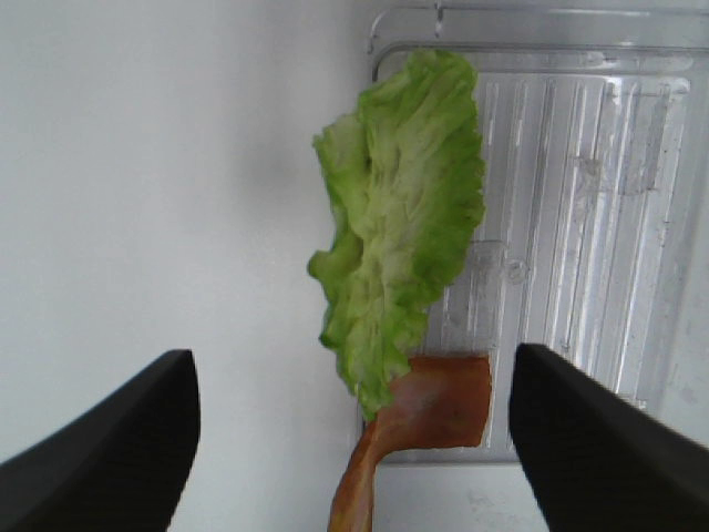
Query: On which side, left or right, of the fingers is the lettuce leaf?
Result: right
Query: What is the lateral distance, with direction, from the gripper tips to the pink-brown bacon slice? (in meters) Just the number. Positive means right.
Result: 0.039
Query: Along the approach direction, how far is the pink-brown bacon slice past the fingertips? (in meters) Just the number.
Result: 0.092
